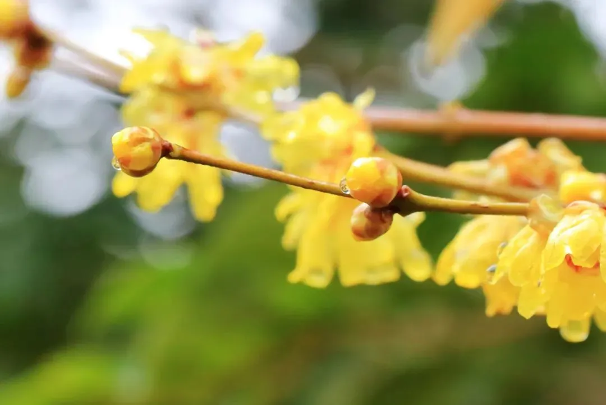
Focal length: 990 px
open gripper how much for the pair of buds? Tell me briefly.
0.3 inches or so.
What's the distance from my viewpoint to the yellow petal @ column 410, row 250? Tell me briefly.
I'd estimate 7.1 inches.
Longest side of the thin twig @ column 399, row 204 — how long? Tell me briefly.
Approximately 1.9 inches.
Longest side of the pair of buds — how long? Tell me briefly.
0.4 inches or so.
